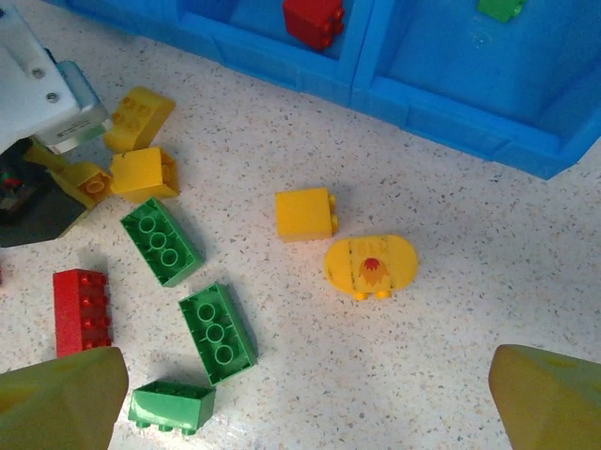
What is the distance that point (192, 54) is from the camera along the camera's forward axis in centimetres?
33.3

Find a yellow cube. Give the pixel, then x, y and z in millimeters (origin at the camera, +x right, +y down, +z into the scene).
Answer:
[305, 215], at (3, -10, 260)

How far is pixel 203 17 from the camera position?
272 mm

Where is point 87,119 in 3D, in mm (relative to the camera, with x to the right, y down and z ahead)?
(-128, -66, 218)

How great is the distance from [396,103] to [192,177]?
0.561 ft

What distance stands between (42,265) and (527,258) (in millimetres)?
383

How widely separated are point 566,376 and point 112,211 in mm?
318

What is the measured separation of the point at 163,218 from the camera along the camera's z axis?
28.7 centimetres

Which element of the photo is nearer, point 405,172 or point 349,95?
point 349,95

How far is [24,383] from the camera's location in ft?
0.23

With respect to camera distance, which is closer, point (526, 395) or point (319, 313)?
point (526, 395)

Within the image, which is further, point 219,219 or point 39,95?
point 219,219

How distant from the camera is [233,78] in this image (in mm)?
324

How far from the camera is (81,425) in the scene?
0.08 meters

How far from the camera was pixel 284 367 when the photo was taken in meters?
0.27

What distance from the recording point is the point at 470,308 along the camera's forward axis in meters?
0.27

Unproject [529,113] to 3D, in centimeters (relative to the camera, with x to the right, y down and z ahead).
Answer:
(18.3, -9.3, 29.3)

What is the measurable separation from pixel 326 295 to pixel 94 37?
12.76 inches
